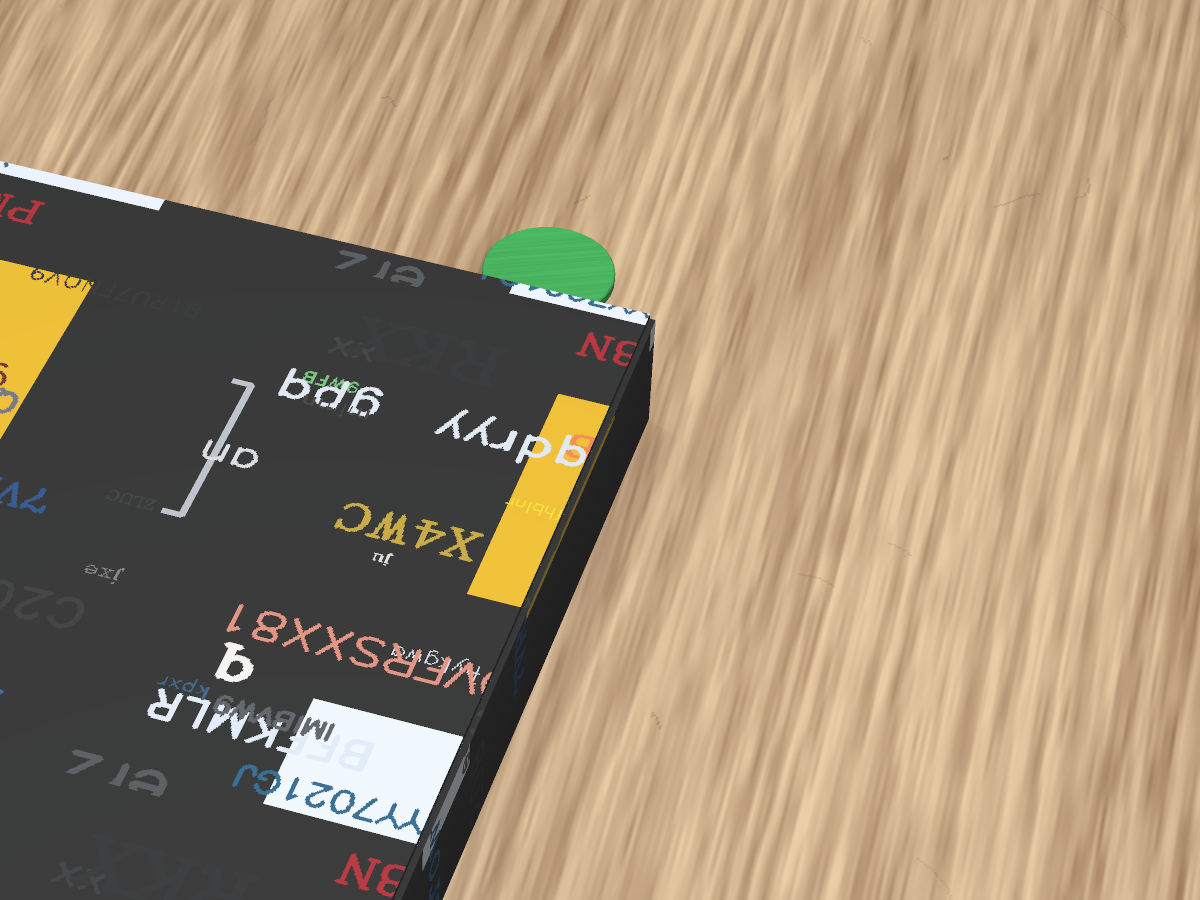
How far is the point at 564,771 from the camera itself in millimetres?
604

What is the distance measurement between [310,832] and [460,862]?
0.113 feet

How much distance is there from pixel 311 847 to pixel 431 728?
2.8cm

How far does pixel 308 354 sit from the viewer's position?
0.633 metres

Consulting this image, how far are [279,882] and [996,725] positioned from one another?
0.121 meters

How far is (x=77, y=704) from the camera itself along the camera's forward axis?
22.78 inches

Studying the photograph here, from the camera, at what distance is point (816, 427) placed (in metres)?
0.660

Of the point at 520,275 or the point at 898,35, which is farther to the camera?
the point at 898,35

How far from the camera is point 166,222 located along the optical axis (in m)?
0.654

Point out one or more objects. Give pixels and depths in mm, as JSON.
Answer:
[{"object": "coin", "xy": [553, 262], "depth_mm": 683}]

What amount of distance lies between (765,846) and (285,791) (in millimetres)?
75

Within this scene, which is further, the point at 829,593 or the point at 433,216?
the point at 433,216

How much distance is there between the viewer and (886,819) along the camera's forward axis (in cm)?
60.0

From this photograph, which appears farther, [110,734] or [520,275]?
[520,275]

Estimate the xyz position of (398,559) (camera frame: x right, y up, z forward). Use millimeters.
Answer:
(-30, -16, 602)

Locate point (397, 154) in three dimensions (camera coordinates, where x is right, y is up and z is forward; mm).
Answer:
(-35, 52, 705)

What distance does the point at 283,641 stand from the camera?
1.933 ft

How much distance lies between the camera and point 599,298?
0.677 m
